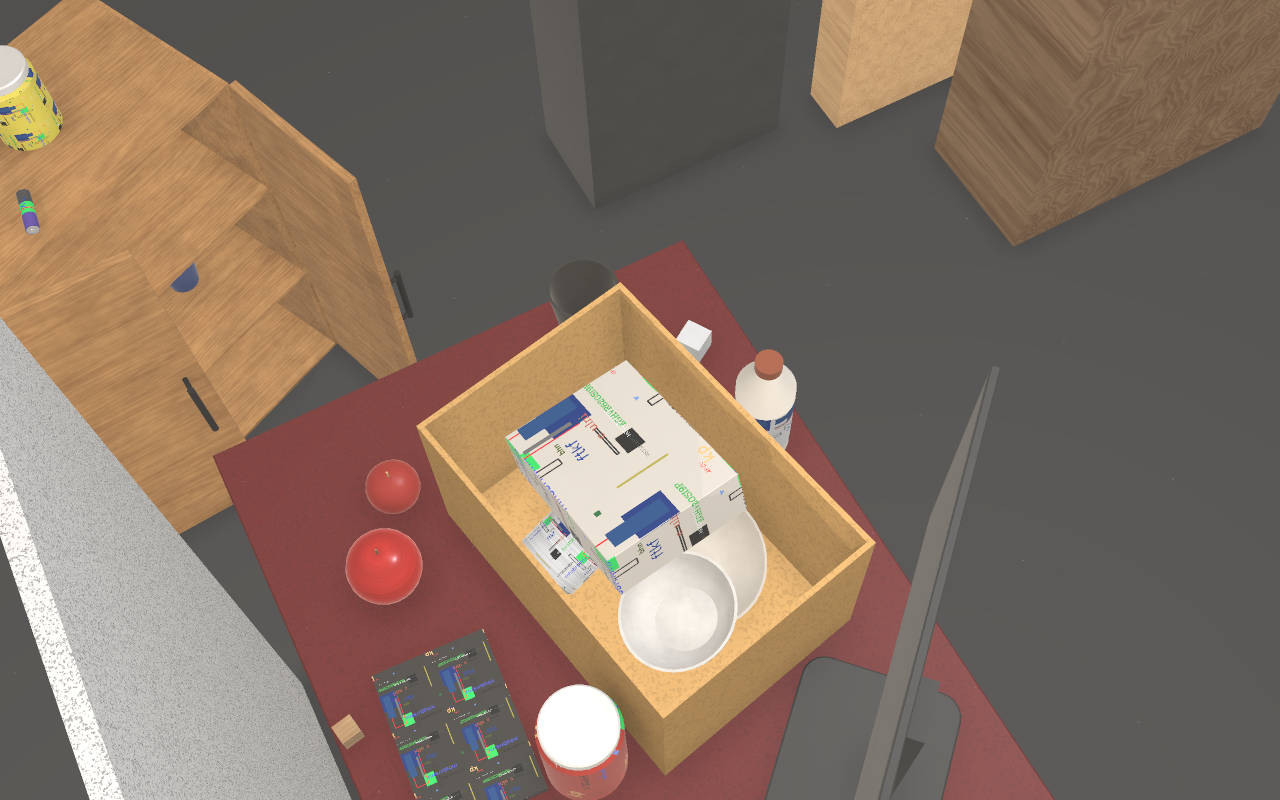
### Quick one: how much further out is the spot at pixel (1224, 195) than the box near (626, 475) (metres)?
approximately 1.37 metres

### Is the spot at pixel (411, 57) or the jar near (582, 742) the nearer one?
the jar near (582, 742)

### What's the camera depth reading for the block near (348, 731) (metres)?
approximately 1.44 metres

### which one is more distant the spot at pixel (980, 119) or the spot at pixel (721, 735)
the spot at pixel (980, 119)

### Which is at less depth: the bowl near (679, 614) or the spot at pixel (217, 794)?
the spot at pixel (217, 794)

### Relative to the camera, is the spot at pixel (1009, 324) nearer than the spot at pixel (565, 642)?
no

